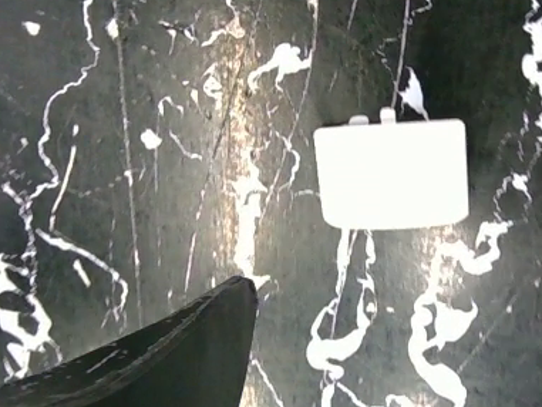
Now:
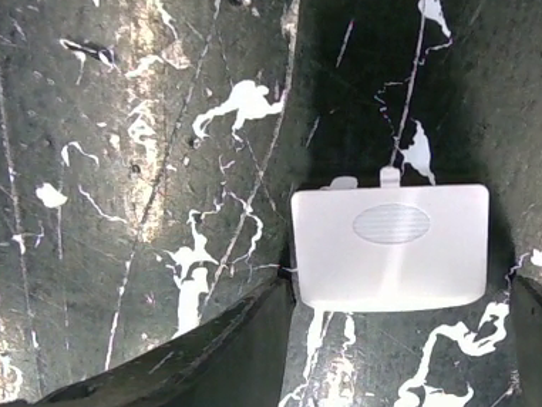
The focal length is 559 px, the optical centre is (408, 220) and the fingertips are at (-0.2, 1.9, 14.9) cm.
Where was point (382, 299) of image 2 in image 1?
[386, 219]
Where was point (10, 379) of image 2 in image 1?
[119, 291]
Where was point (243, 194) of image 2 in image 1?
[285, 133]
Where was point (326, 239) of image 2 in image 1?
[340, 169]
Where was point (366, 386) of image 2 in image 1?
[386, 301]
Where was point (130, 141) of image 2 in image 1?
[204, 95]
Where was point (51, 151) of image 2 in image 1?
[152, 104]
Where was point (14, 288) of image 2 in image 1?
[124, 213]
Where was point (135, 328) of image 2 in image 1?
[208, 247]
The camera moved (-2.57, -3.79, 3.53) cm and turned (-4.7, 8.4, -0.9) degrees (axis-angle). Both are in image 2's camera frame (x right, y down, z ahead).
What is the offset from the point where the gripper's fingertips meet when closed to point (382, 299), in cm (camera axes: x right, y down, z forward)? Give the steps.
Same point in image 1: (386, 219)
Lens distortion: small
Corrected for the turn = (386, 219) rotated by (4.7, -8.4, 0.9) degrees = (303, 172)
Disparity in y = 172 - 299 = -127 px
Pixels from centre = 172 - 220 = -48 px
Depth = (focal length * move down - pixels from centre * move ahead) / disparity = (559 * (-3.79) - (-48) * 3.53) / (-127) = (-2118.61 - (-169.44)) / (-127) = -1949.17 / (-127) = 15.3 cm
Right of the camera = (x - centre x) * depth / focal length = (382 - 408) * 15.3 / 559 = -0.7 cm
Down from the camera = (y - centre y) * depth / focal length = (299 - 220) * 15.3 / 559 = 2.2 cm
From the fingertips = (right, down, depth) - fingertips = (-0.7, 2.2, 15.3) - (-0.2, 1.9, 14.9) = (-0.5, 0.3, 0.4) cm
Between the fingers? yes
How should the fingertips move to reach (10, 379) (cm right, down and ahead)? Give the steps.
Same point in image 1: (119, 291)
Lens distortion: small
Corrected for the turn = (119, 291) rotated by (4.7, -8.4, 0.9) degrees = (8, 244)
Disparity in y = 244 - 379 = -135 px
Pixels from centre = 244 - 220 = 24 px
Depth = (focal length * move down - pixels from centre * move ahead) / disparity = (559 * (-3.79) - 24 * 3.53) / (-135) = (-2118.61 - 84.72) / (-135) = -2203.33 / (-135) = 16.3 cm
Right of the camera: about -11.8 cm
Down from the camera: about 4.7 cm
From the fingertips = (right, down, depth) - fingertips = (-11.8, 4.7, 16.3) - (-0.2, 1.9, 14.9) = (-11.6, 2.8, 1.4) cm
Between the fingers? no
